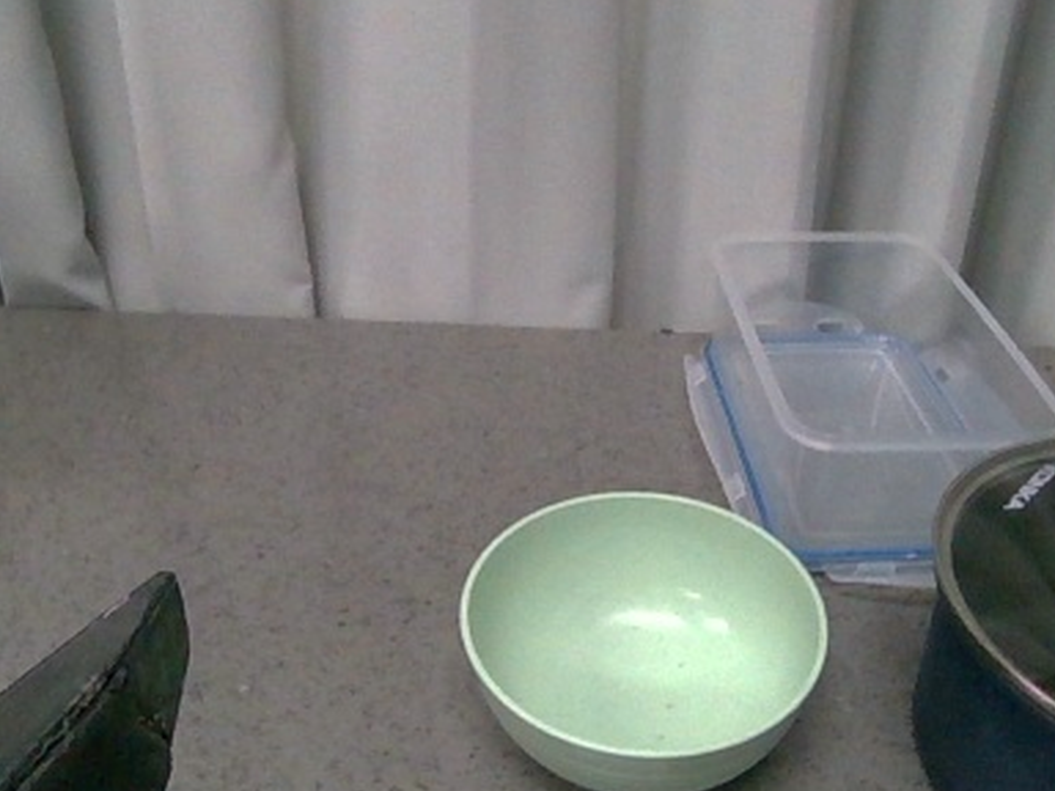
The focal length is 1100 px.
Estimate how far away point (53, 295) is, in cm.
71.5
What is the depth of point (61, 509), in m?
0.552
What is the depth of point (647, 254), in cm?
69.1
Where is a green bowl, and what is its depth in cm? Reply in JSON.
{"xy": [644, 630], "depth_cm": 45.9}
